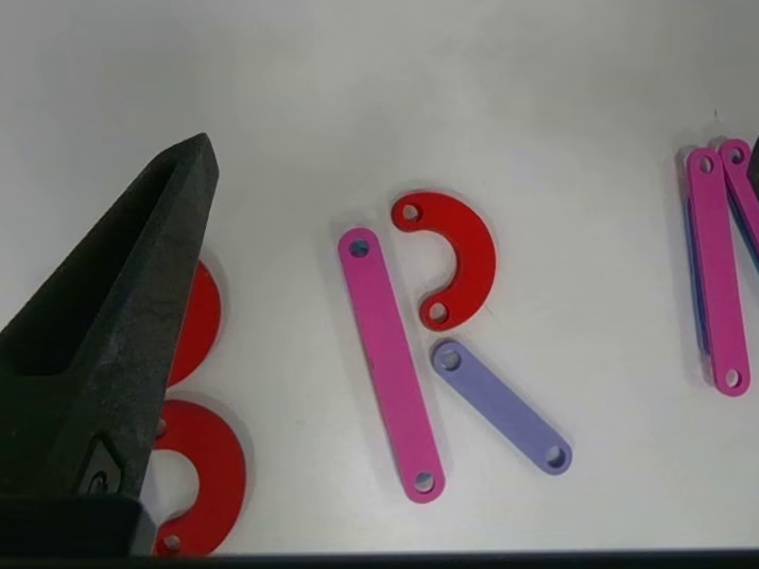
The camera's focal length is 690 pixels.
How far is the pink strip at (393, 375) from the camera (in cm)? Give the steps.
True span ~ 13.1 cm
Opposite edges: (354, 230), (427, 501)
Span in pixels = sqrt((427 - 354)**2 + (501 - 230)**2) = 281 px
Depth = focal length * true span / span in pixels = 690 * 13.1 / 281 = 32.2 cm
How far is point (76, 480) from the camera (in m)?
0.072
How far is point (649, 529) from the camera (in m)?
0.343
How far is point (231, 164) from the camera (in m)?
0.330
